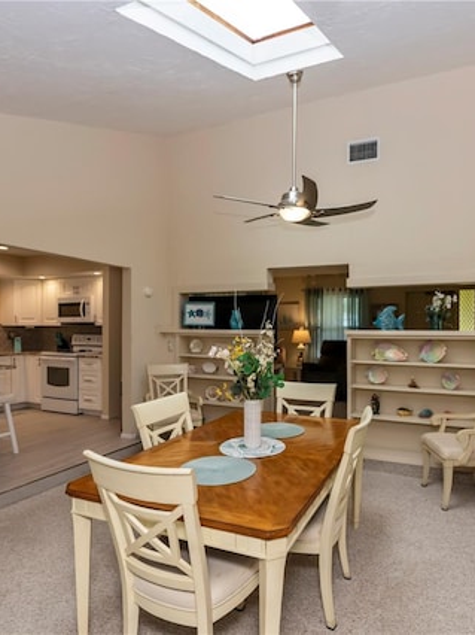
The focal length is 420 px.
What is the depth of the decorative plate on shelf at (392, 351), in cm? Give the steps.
Edge pixels: (372, 353), (408, 355)
Actual size ≈ 36.1 cm
Size in pixels = √((408 - 372)² + (355 - 353)²) = 36 px
Distance from the camera = focal length · actual size / size in pixels = 420 · 36.1 / 36 = 421.2 cm
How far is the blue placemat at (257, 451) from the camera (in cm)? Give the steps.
Edge pixels: (218, 447), (286, 447)
Actual size ≈ 37.6 cm
Size in pixels = 286 - 218 = 68 px
Distance from the camera = focal length · actual size / size in pixels = 420 · 37.6 / 68 = 232.2 cm
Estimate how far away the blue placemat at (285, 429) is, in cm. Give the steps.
Edge pixels: (261, 430), (304, 430)
Actual size ≈ 28.6 cm
Size in pixels = 304 - 261 = 43 px
Distance from the camera = focal length · actual size / size in pixels = 420 · 28.6 / 43 = 279.3 cm
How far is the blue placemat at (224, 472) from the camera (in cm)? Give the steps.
Edge pixels: (184, 467), (256, 467)
Actual size ≈ 34.8 cm
Size in pixels = 256 - 184 = 72 px
Distance from the camera = focal length · actual size / size in pixels = 420 · 34.8 / 72 = 203.0 cm
